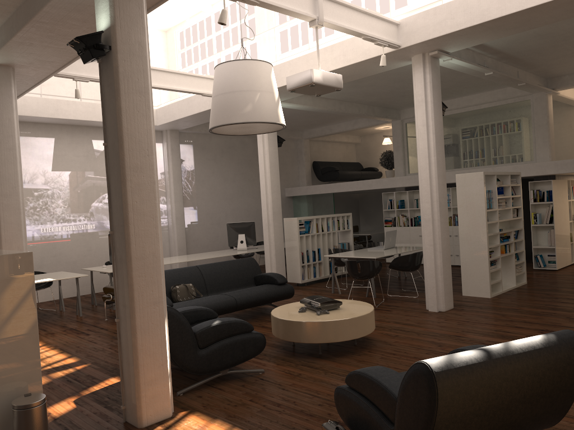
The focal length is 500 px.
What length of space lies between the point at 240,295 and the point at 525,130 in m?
10.2

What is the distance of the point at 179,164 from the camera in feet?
54.5

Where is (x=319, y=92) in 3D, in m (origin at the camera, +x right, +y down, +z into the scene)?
(0.51, -1.94, 7.87)

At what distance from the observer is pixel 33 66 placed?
8.84m

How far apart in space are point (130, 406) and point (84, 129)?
450 inches

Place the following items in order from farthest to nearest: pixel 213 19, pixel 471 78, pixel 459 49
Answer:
pixel 213 19 → pixel 471 78 → pixel 459 49

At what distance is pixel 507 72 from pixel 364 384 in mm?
10421

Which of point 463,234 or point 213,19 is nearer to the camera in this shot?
point 463,234

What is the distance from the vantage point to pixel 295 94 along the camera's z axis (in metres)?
12.4

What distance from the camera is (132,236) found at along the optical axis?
5.18 m

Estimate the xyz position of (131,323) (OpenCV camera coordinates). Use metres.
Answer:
(-1.62, 1.14, 5.18)

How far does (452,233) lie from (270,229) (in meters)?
6.24

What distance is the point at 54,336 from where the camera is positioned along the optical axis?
962 cm

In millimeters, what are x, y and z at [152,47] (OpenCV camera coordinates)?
(-4452, -5545, 16417)

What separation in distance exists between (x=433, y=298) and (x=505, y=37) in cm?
541

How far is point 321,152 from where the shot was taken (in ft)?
72.4

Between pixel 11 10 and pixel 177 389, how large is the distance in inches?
233

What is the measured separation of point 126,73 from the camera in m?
5.19

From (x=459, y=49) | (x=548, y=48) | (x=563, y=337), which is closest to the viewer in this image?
(x=563, y=337)

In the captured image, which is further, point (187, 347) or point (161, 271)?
point (187, 347)

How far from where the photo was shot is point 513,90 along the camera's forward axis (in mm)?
14572

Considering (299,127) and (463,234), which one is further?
(299,127)

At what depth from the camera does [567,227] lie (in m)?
14.2
